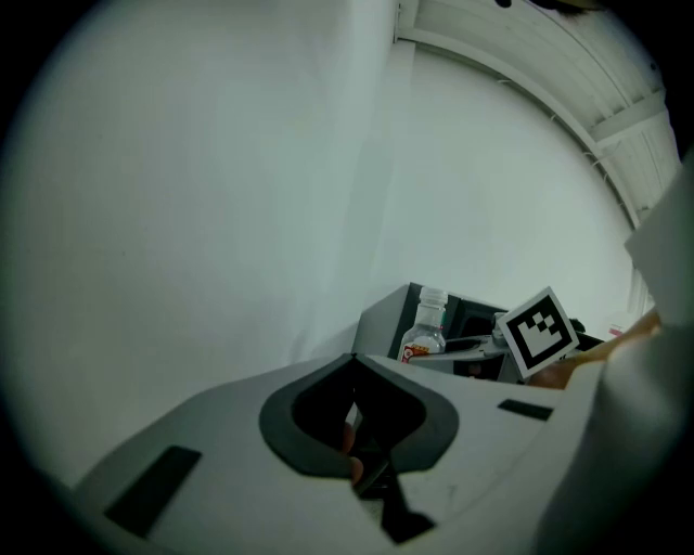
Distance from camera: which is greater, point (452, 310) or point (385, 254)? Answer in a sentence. Point (385, 254), it's more distant.
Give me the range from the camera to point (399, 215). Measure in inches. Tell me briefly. About 25.0 inches.
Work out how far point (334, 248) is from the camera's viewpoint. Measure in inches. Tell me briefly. 23.5 inches from the camera.
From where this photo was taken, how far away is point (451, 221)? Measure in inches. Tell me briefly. Looks like 24.6 inches.
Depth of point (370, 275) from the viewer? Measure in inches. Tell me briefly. Around 23.6 inches.
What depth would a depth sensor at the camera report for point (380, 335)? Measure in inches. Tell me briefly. Estimated at 26.6 inches.
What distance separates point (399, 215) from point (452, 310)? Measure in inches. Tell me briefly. About 17.8 inches, straight-line.
